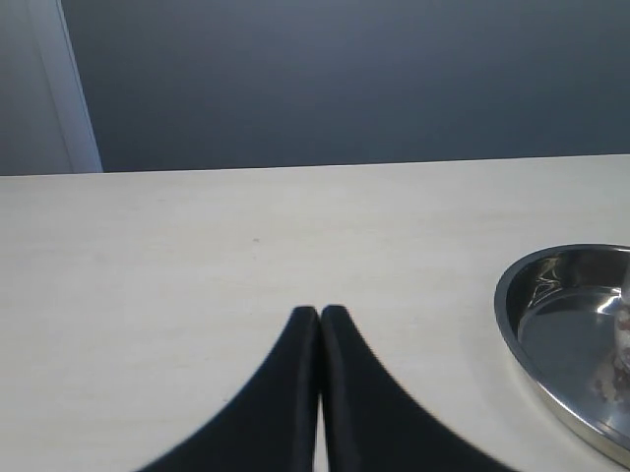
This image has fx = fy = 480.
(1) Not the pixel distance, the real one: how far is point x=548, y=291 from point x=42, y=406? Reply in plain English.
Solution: The segment joining point x=548, y=291 and point x=42, y=406 has a length of 406 mm.
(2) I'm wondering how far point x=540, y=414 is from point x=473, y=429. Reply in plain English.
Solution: Point x=540, y=414 lies at a distance from point x=473, y=429 of about 49 mm.
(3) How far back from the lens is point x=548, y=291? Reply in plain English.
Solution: The distance from the camera to point x=548, y=291 is 427 mm.
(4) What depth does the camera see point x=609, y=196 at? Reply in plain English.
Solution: Seen from the camera, point x=609, y=196 lies at a depth of 614 mm.
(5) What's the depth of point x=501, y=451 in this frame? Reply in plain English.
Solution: The distance from the camera to point x=501, y=451 is 306 mm.
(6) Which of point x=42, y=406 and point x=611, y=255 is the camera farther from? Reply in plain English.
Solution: Of the pair point x=42, y=406 and point x=611, y=255, the one farther out is point x=611, y=255.
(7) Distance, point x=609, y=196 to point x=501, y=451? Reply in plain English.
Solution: Straight-line distance, point x=609, y=196 to point x=501, y=451: 435 mm.
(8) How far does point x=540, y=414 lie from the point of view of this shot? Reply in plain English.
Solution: Measured from the camera, point x=540, y=414 is 329 mm away.
